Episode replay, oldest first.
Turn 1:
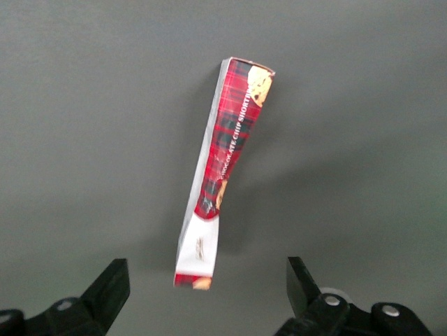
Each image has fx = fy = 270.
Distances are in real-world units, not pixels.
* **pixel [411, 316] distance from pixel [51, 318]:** 0.122 m
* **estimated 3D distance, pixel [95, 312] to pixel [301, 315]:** 0.083 m
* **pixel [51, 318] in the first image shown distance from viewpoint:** 0.092 m
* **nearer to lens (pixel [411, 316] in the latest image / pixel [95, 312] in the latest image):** pixel [411, 316] in the latest image
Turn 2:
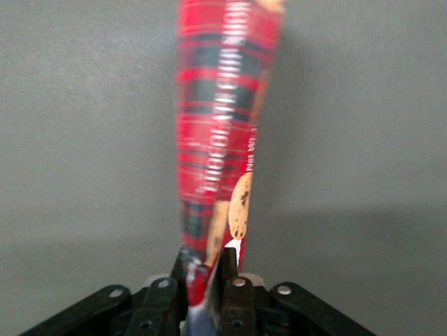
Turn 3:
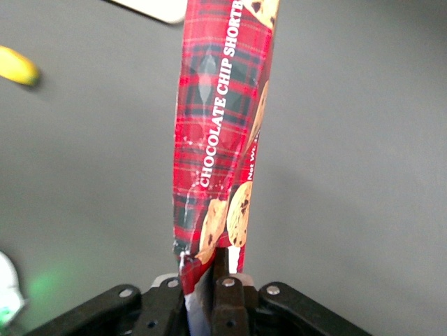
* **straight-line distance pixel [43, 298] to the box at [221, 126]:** 0.668 m
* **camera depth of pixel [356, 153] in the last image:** 0.451 m
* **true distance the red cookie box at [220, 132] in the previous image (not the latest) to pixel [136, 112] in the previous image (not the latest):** 0.103 m
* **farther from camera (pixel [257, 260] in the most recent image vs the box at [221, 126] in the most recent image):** pixel [257, 260] in the most recent image
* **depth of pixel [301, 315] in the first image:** 0.092 m
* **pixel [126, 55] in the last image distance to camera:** 0.504 m
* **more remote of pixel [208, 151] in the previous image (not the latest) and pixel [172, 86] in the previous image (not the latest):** pixel [172, 86] in the previous image (not the latest)
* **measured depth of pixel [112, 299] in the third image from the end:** 0.128 m
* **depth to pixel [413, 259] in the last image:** 0.448 m
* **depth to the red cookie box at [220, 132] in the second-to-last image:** 0.113 m
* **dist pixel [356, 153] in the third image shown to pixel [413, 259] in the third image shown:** 0.200 m
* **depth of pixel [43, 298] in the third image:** 0.571 m
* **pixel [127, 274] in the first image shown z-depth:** 0.149 m
